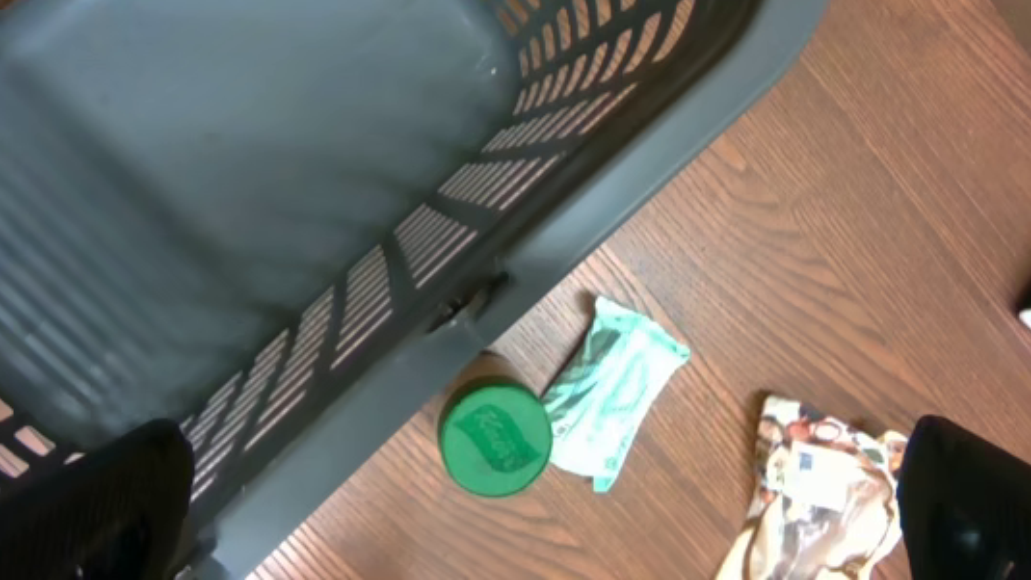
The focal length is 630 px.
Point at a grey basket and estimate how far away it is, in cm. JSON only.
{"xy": [301, 108], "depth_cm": 40.8}
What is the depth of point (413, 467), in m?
0.436
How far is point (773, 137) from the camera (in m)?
0.479
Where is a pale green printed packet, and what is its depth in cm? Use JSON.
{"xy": [609, 384], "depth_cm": 43.1}
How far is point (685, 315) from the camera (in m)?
0.469
